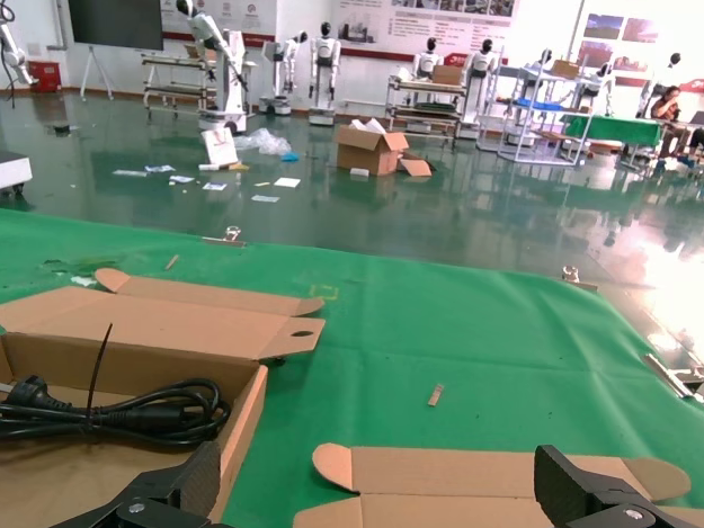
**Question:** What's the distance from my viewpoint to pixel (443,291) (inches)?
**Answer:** 26.3 inches

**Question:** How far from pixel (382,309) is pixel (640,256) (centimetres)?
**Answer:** 320.1 centimetres

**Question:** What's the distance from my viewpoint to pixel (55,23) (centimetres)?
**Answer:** 590.8 centimetres

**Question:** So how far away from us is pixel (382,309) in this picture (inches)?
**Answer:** 23.6 inches

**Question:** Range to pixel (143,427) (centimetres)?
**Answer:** 34.6 centimetres

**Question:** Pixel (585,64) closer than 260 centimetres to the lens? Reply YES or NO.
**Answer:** NO

